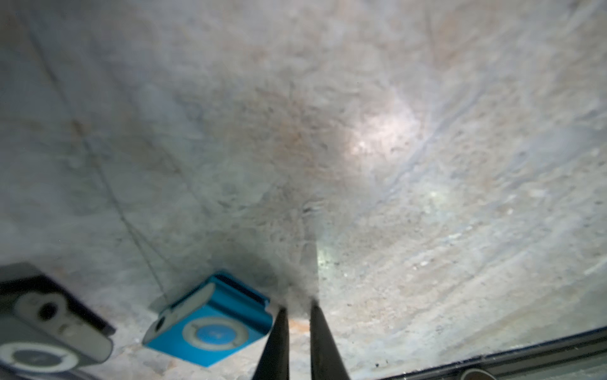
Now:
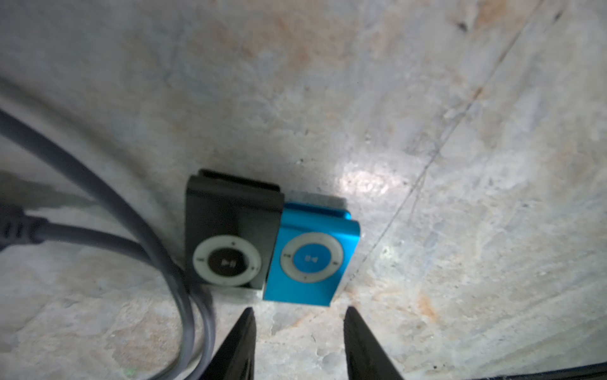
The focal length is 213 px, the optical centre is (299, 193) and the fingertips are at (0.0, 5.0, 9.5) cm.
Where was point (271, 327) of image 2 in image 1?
[153, 371]
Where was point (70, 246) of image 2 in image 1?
out of view
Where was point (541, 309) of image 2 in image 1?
[465, 293]
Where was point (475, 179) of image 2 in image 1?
[199, 208]
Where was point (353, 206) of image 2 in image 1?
[95, 274]
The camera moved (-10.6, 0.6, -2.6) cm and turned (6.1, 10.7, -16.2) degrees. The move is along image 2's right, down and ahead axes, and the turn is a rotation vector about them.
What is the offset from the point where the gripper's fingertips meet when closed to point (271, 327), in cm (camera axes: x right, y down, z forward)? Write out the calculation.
Same point in image 1: (153, 371)
Lens distortion: small
With the camera's turn undone = (153, 371) rotated by (-6.1, -10.7, 16.2) degrees = (-3, 385)
Parallax in x = -3 - 271 = -274 px
Pixels from centre = -3 - 299 = -302 px
Depth = (focal length * move right - pixels from centre * move ahead) / parallax = (213 * (-10.6) - (-302) * (-2.6)) / (-274) = (-2257.8 - 785.2) / (-274) = -3043 / (-274) = 11.1 cm
Right of the camera ~ -1.4 cm
Down from the camera ~ 6.5 cm
Offset = (right, down, depth) - fingertips = (-1.4, 6.5, 11.1) - (0.0, 5.0, 9.5) = (-1.4, 1.5, 1.6) cm
Between the fingers? no
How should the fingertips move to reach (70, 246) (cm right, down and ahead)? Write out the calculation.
Same point in image 1: out of view, so can't triangulate
Depth by eye ~ 7.9 cm
Right of the camera ~ -8.5 cm
Down from the camera ~ 1.8 cm
Offset = (right, down, depth) - fingertips = (-8.5, 1.8, 7.9) - (0.0, 5.0, 9.5) = (-8.5, -3.2, -1.6) cm
Between the fingers? no
